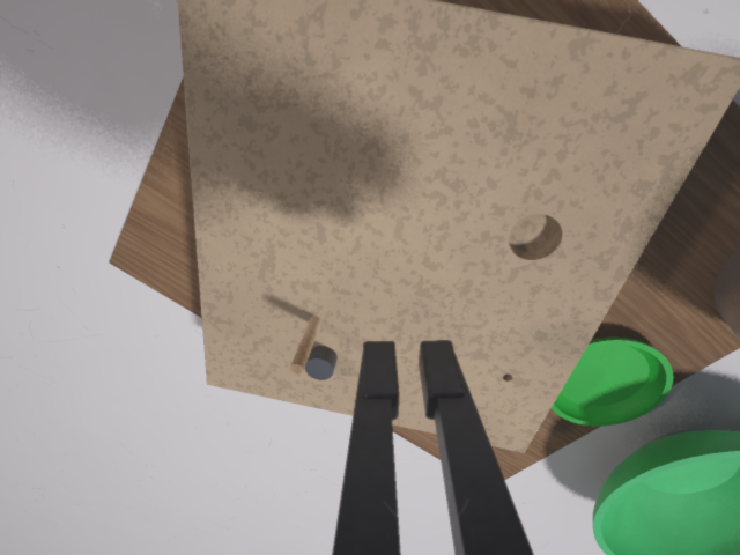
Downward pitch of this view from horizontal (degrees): 58°
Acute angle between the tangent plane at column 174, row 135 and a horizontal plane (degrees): 0°
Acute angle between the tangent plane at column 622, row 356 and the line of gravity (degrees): 90°
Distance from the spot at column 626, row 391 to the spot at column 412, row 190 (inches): 6.5 inches
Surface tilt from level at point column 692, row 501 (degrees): 35°
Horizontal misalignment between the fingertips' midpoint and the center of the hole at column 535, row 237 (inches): 1.7 inches
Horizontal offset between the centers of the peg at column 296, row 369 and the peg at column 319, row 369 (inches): 0.8 inches
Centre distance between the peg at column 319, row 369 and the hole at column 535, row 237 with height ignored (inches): 4.0 inches
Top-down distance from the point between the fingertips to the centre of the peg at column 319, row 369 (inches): 2.6 inches
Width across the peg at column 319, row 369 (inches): 0.5 inches
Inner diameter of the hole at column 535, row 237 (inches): 0.7 inches
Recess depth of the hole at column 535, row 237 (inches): 0.3 inches
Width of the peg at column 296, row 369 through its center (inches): 0.2 inches
